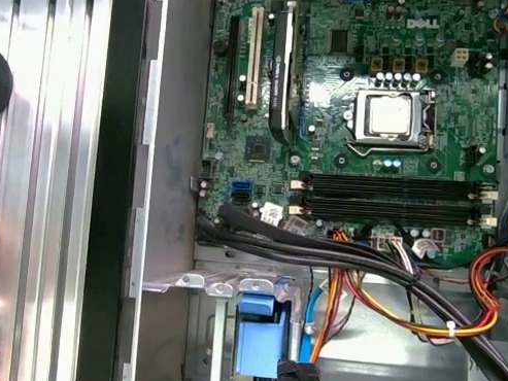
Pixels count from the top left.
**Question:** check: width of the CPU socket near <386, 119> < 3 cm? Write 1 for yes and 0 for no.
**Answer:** 0

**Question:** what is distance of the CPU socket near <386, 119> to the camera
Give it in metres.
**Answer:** 0.337

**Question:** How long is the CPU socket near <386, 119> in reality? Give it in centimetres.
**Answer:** 7.2

